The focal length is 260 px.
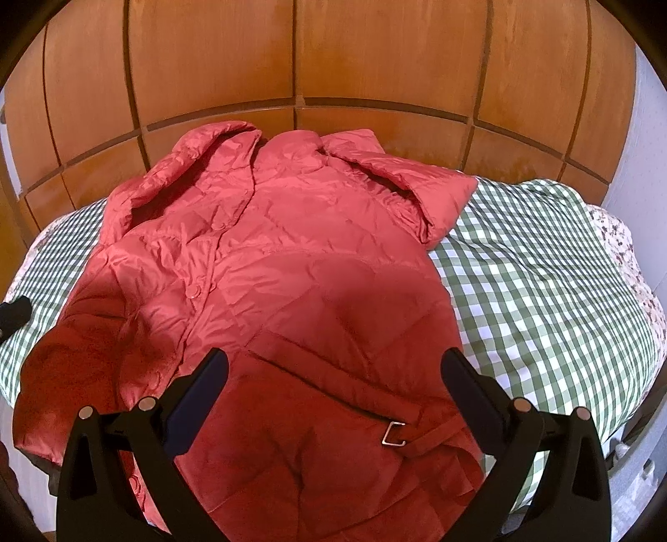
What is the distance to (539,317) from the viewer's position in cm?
24.5

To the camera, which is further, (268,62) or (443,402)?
(268,62)

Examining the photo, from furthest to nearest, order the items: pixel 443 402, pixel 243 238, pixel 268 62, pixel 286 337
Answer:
pixel 268 62
pixel 243 238
pixel 286 337
pixel 443 402

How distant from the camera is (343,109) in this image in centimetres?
44.9

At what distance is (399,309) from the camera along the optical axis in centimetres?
20.5

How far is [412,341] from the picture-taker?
18.8cm

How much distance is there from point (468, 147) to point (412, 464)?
0.64 m

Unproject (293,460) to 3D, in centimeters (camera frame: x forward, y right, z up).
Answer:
(12.1, -2.3, -10.7)

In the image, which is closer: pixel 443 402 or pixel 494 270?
pixel 443 402

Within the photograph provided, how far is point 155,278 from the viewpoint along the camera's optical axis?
21.6 centimetres

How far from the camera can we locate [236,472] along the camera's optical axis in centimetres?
11.4

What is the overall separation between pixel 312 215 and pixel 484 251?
0.817ft

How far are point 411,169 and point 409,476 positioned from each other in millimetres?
333

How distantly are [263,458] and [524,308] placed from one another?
31.9cm

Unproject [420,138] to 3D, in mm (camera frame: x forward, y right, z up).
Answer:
(496, 198, 317)

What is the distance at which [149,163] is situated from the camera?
0.48 metres

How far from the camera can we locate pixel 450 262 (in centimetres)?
29.8

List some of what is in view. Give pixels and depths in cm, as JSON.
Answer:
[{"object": "red quilted jacket", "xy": [284, 271], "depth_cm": 22.4}, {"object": "green checked bed cover", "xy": [534, 284], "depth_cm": 28.1}, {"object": "wooden panelled wall", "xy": [296, 63], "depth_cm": 36.9}, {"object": "metal buckle", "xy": [394, 434], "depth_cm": 14.0}]
